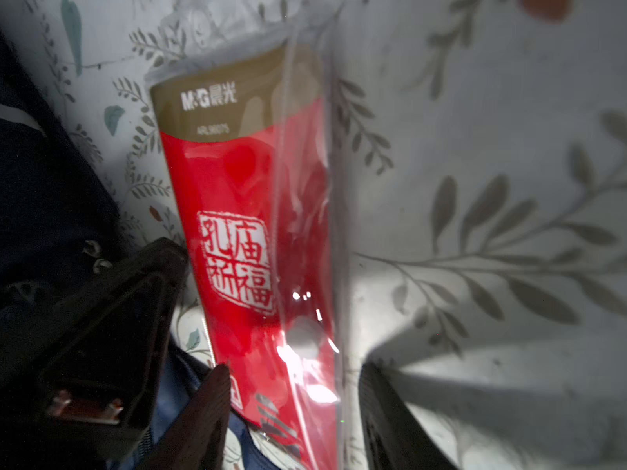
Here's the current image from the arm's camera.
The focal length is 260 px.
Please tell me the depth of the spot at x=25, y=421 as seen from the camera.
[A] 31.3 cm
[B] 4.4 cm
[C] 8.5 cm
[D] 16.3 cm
[C]
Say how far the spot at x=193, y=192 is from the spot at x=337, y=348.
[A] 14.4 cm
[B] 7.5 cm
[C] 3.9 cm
[B]
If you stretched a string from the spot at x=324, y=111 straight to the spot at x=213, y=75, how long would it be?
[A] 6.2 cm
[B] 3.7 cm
[B]
